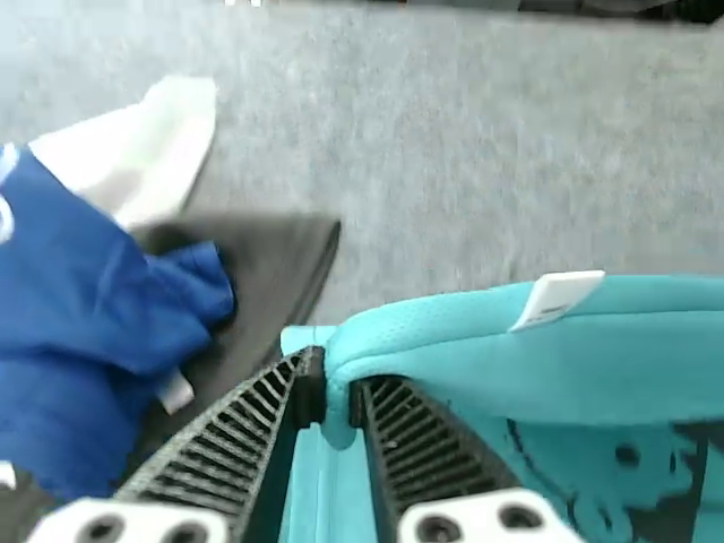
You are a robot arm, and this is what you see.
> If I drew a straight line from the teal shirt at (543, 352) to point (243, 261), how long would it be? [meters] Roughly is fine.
0.17 m
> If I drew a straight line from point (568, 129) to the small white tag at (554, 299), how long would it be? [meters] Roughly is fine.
0.21 m
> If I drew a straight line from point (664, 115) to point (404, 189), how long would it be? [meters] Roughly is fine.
0.16 m
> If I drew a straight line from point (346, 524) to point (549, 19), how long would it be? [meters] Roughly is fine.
0.32 m
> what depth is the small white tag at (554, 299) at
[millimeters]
117 mm
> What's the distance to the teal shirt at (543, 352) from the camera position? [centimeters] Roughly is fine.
13 cm
